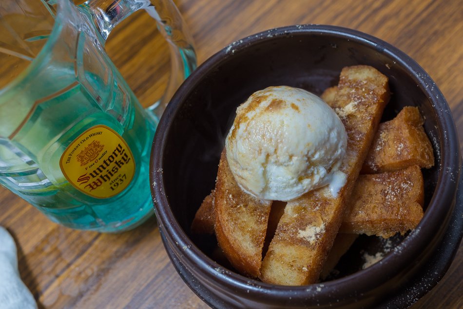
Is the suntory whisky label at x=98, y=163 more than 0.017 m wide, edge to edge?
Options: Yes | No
Yes
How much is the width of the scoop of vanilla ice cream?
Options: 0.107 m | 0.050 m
0.050 m
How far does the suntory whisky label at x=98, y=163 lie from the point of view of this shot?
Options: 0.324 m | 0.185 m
0.324 m
